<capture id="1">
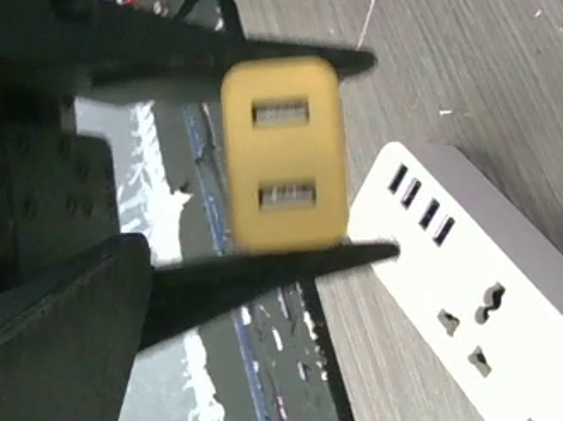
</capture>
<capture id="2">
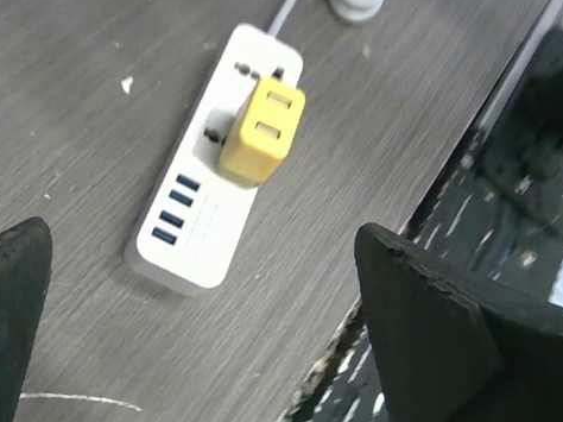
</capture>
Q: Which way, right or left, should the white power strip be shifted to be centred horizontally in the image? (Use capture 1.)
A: left
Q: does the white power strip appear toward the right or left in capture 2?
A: left
